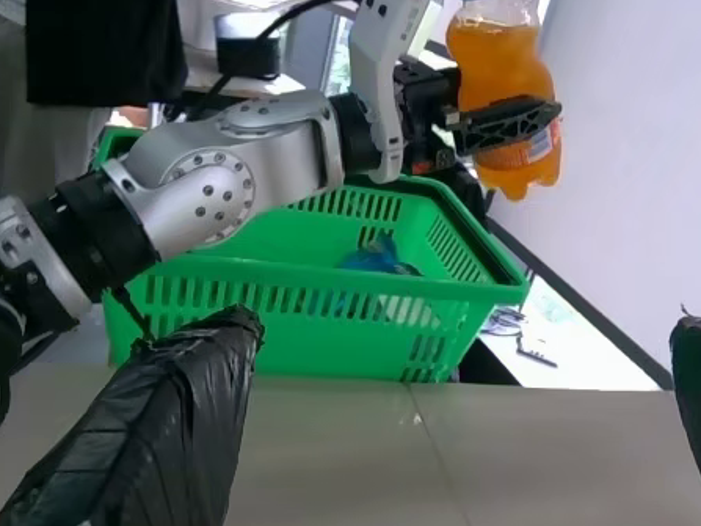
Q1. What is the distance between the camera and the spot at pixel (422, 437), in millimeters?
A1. It's 540 mm away.

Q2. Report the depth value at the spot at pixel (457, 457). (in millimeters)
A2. 525 mm.

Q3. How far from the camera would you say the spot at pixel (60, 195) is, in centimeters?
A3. 30.2 cm.

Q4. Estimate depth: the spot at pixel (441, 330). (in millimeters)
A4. It's about 571 mm away.

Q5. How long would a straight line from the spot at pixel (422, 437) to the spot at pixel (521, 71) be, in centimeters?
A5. roughly 33.0 cm

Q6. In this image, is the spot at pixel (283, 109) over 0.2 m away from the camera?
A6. yes

